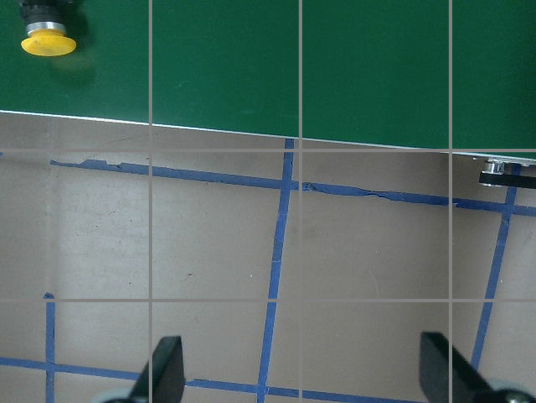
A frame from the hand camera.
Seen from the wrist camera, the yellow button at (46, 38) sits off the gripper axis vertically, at 17.3 centimeters up.
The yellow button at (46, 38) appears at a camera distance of 30.2 centimeters.
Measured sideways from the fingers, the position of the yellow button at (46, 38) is 18.8 centimeters left.
